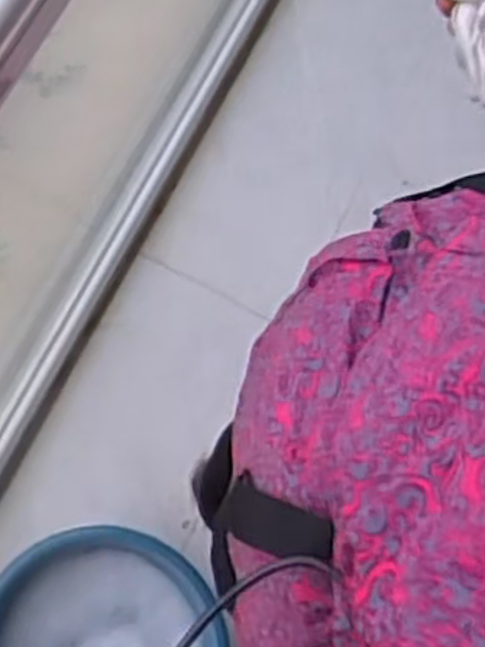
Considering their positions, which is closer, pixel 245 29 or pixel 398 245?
pixel 398 245

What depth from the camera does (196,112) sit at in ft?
5.53

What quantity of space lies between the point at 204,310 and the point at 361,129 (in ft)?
1.63

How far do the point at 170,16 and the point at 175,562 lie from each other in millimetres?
968

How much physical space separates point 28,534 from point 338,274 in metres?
1.04

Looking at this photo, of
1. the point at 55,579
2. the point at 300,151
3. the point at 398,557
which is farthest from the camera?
the point at 300,151

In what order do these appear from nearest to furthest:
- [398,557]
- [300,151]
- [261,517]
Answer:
1. [398,557]
2. [261,517]
3. [300,151]

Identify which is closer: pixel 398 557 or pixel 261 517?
pixel 398 557

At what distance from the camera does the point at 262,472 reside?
55.7 centimetres

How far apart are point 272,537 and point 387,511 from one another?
0.15 metres

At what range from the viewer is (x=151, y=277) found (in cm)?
156.8

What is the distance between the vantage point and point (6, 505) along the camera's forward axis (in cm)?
146.6

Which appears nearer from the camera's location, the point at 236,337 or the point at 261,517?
the point at 261,517

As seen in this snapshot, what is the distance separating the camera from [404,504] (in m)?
0.37

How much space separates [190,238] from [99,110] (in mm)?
290

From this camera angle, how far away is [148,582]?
145.4cm

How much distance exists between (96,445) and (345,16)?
3.157 feet

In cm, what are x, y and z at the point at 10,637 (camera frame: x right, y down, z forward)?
(-34.3, 46.0, 139.9)

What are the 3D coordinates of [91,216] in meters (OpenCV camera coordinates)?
(-0.261, -0.186, 1.576)

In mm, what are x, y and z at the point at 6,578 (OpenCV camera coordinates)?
(-349, 373, 1386)

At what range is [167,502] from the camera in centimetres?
150.3

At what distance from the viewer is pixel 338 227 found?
5.517ft

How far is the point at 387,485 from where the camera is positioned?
377 millimetres
